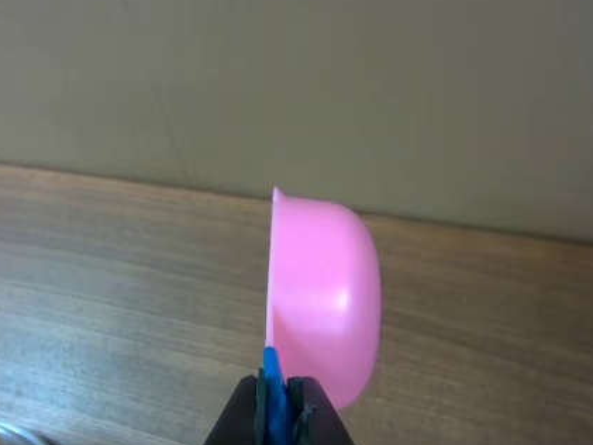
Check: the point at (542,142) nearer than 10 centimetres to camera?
no
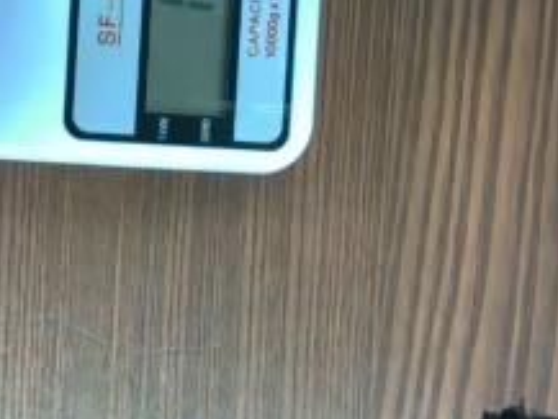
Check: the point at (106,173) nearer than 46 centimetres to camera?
yes
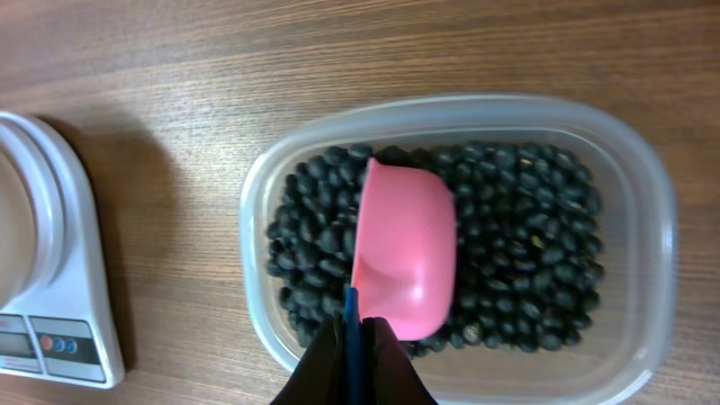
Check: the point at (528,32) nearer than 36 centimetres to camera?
yes
